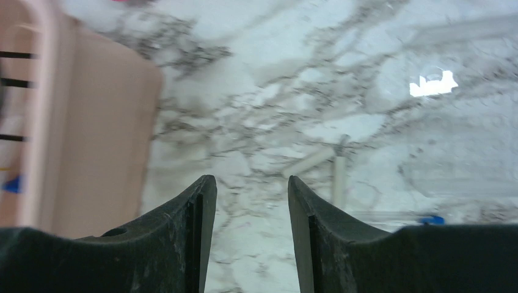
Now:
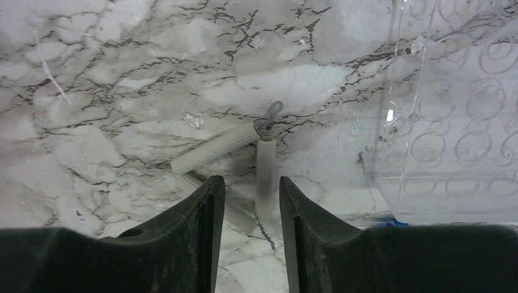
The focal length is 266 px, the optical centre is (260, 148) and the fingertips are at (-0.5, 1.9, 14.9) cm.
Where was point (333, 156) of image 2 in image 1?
[382, 168]
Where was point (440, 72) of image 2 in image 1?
[442, 115]
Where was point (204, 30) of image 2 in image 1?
[306, 98]
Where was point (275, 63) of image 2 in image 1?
[343, 114]
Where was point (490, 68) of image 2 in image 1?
[472, 111]
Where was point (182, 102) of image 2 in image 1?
[291, 136]
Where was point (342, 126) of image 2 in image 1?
[387, 149]
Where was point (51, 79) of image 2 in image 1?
[222, 125]
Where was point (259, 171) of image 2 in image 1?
[336, 179]
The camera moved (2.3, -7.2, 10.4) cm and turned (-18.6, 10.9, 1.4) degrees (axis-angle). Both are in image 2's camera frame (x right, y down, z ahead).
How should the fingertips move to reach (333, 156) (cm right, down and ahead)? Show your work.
Match in image 1: (382, 168)
Lens distortion: small
With the camera's turn undone = (382, 168) rotated by (18.6, -10.9, -1.4) degrees = (327, 79)
Shift in y = 79 − 156 = -77 px
Pixels from centre = 79 − 148 = -69 px
Depth = (focal length × move down − pixels from centre × move ahead) ÷ shift = (266 × (-7.2) − (-69) × 10.4) ÷ (-77) = (-1915.2 − (-717.6)) ÷ (-77) = -1197.6 ÷ (-77) = 15.6 cm
Right of the camera = (x − centre x) × depth ÷ focal length = (333 − 260) × 15.6 ÷ 266 = 4.3 cm
Down from the camera = (y − centre y) × depth ÷ focal length = (156 − 148) × 15.6 ÷ 266 = 0.5 cm
Offset = (right, down, depth) − fingertips = (4.3, 0.5, 15.6) − (-0.5, 1.9, 14.9) = (4.8, -1.4, 0.7) cm
Would the fingertips close on that exact spot? maybe
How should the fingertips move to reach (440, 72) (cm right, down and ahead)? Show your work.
Match in image 1: (442, 115)
Lens distortion: small
With the camera's turn undone = (442, 115) rotated by (18.6, -10.9, -1.4) degrees = (387, 25)
Shift in x = 387 − 440 = -53 px
Pixels from centre = 387 − 260 = 127 px
Depth = (focal length × move right − pixels from centre × move ahead) ÷ shift = (266 × 2.3 − 127 × 10.4) ÷ (-53) = (611.8 − 1320.8) ÷ (-53) = -709 ÷ (-53) = 13.4 cm
Right of the camera = (x − centre x) × depth ÷ focal length = (440 − 260) × 13.4 ÷ 266 = 9.1 cm
Down from the camera = (y − centre y) × depth ÷ focal length = (72 − 148) × 13.4 ÷ 266 = -3.8 cm
Offset = (right, down, depth) − fingertips = (9.1, -3.8, 13.4) − (-0.5, 1.9, 14.9) = (9.6, -5.7, -1.5) cm
Would the fingertips close on that exact spot? no
